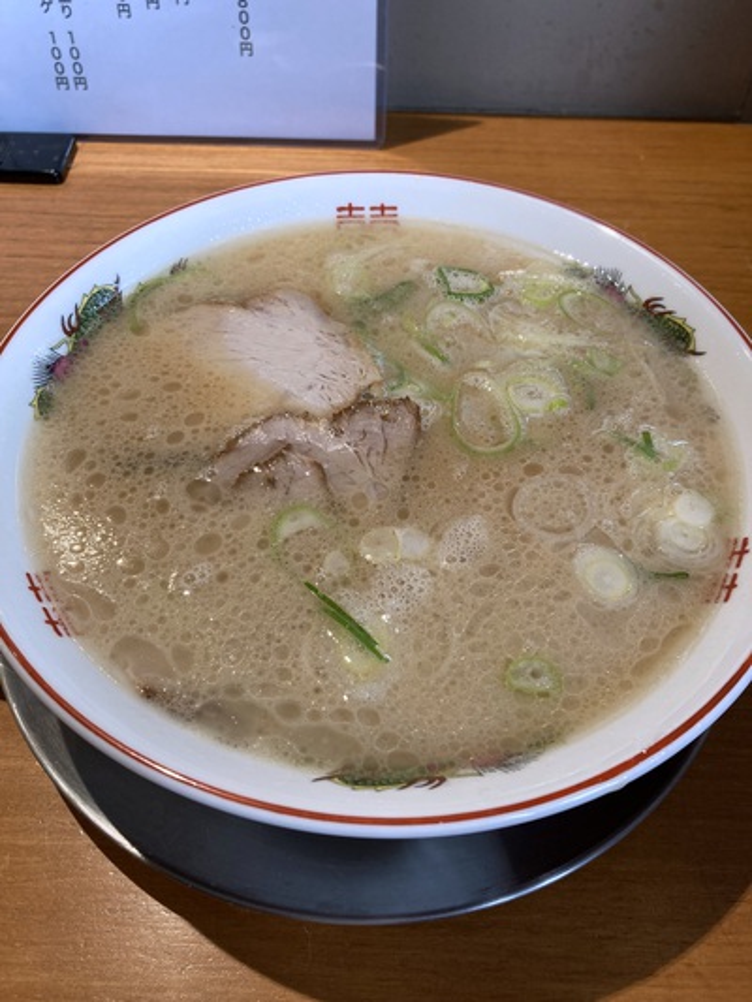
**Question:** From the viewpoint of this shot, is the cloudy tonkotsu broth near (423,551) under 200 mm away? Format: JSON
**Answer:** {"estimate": false}

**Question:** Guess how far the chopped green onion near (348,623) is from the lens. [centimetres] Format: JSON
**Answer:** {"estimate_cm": 36.1}

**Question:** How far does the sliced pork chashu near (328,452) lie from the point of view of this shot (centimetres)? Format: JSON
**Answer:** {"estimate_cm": 39.4}

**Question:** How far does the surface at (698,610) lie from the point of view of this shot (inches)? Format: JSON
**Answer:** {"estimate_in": 14.5}

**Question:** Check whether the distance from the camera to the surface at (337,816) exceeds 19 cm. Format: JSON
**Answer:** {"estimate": true}

